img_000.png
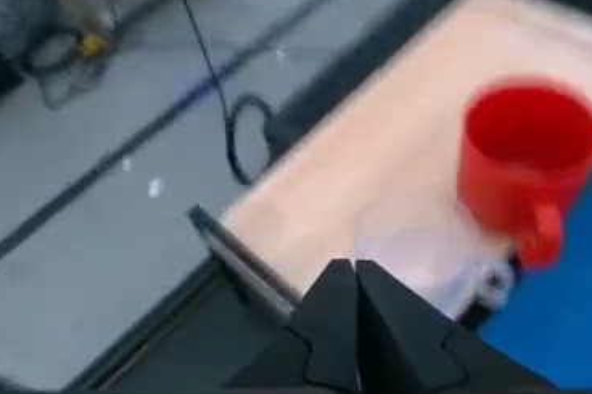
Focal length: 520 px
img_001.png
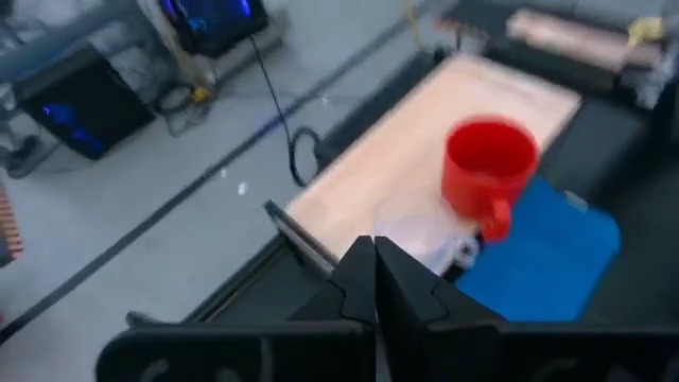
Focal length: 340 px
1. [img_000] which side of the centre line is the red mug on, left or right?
right
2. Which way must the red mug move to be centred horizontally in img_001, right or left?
left
